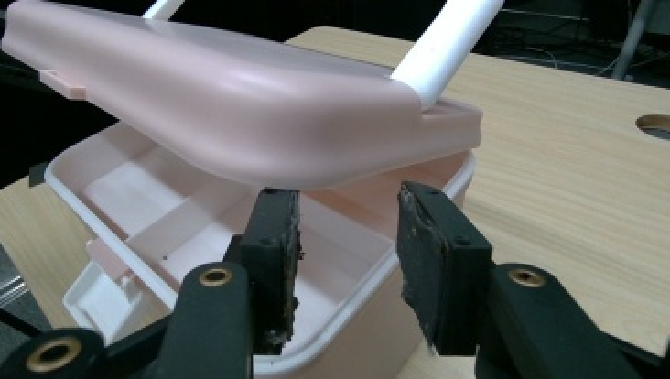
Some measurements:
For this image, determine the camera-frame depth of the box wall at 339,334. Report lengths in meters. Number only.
0.144
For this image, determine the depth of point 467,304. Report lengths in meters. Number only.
0.076
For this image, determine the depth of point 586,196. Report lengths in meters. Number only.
0.351
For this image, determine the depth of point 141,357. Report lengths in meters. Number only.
0.062
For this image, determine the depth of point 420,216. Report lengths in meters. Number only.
0.089
